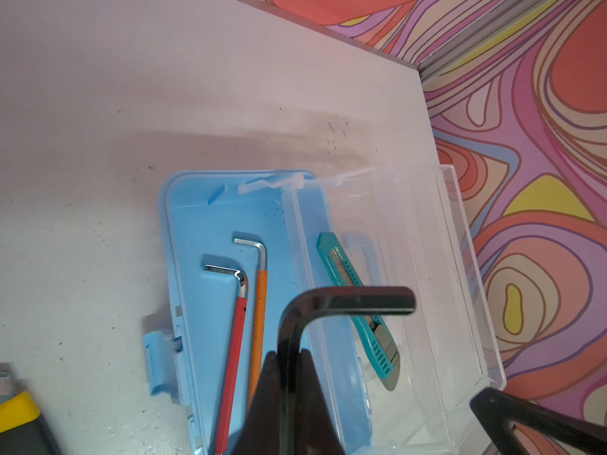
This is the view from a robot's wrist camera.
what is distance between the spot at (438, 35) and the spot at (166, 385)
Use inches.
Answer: 28.3 inches
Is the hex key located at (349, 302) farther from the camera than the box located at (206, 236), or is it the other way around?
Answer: The box
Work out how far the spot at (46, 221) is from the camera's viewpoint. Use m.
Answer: 0.185 metres
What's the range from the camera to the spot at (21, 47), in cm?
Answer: 19.1 centimetres
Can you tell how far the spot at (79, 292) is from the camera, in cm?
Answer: 19.1 centimetres
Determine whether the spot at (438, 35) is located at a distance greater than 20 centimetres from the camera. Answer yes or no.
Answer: Yes
